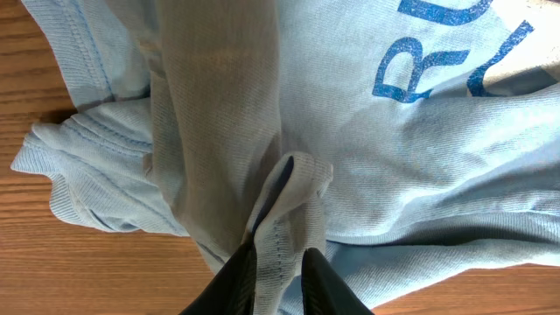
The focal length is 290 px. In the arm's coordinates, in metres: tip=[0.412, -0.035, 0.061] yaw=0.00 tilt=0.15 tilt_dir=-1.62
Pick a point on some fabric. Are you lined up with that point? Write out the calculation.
Fabric: pixel (386, 99)
Where the gripper would land: (278, 244)
Offset right in the image ~ 0.048 m
Offset up in the image ~ 0.030 m
Image right, in the arm's axes = (cos(yaw), sin(yaw)) = (cos(0.00), sin(0.00)) = (1.000, 0.000)
Image up, in the arm's axes = (-sin(yaw), cos(yaw)) = (0.000, 1.000)
Move = offset right * image right + offset up * image up = 0.048 * (1.000, 0.000) + 0.030 * (0.000, 1.000) = (0.048, 0.030) m
Goal = tip + move = (0.412, -0.035) + (0.048, 0.030) = (0.460, -0.005) m
Length of the move = sqrt(0.048**2 + 0.030**2) = 0.057 m
Lined up (within 0.02 m)? 0.057 >= 0.02, so no
